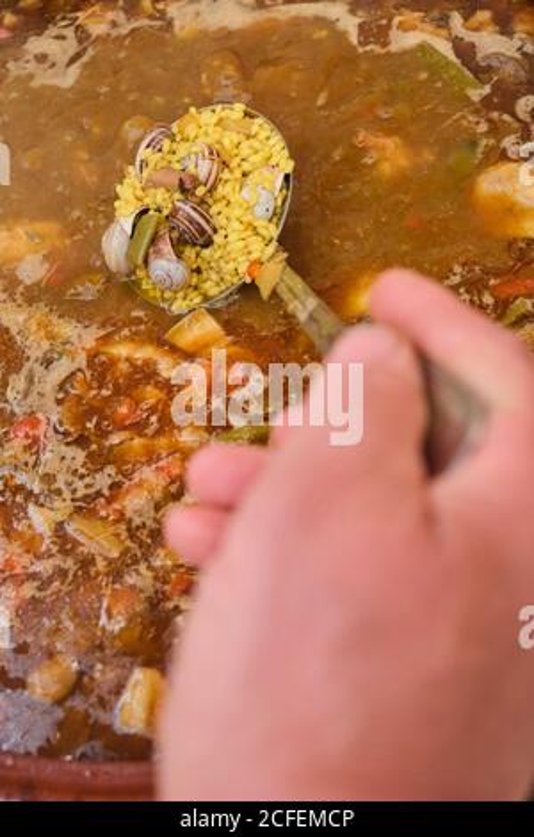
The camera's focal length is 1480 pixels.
As for the spoon handle seen at (440, 383) and the chopped vegetable seen at (139, 702), the farther away is the chopped vegetable.
End to end, the snail shell seen at (120, 243) spans about 29mm.
The vector from the snail shell seen at (120, 243) to the spoon handle seen at (440, 383) has a length of 257mm.
